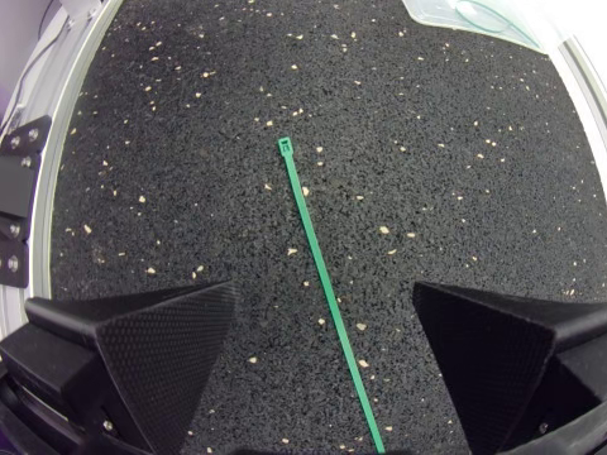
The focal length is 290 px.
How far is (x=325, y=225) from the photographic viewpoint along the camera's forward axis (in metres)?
0.19

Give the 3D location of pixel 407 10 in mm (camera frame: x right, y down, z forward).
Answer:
(109, -237, 232)

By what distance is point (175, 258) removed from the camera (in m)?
0.18

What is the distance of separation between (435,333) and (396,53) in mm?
240

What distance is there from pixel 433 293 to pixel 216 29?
28.6 centimetres

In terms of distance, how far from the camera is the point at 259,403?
0.547 ft

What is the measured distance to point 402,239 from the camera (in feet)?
0.62

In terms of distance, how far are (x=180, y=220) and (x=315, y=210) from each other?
95 millimetres

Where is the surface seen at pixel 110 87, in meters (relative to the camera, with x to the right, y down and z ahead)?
(-0.195, -0.133, 0.212)

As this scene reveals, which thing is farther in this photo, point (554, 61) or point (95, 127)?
point (554, 61)

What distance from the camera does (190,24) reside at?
0.742 ft

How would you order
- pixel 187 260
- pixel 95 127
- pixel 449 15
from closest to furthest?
pixel 187 260 → pixel 95 127 → pixel 449 15

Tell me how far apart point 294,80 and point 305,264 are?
14.5 centimetres

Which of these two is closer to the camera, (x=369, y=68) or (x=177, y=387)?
(x=177, y=387)

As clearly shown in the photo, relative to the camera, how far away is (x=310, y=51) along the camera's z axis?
0.22 metres

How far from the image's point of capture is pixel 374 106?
20.7 centimetres

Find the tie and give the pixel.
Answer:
(320, 268)

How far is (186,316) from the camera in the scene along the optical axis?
74 mm
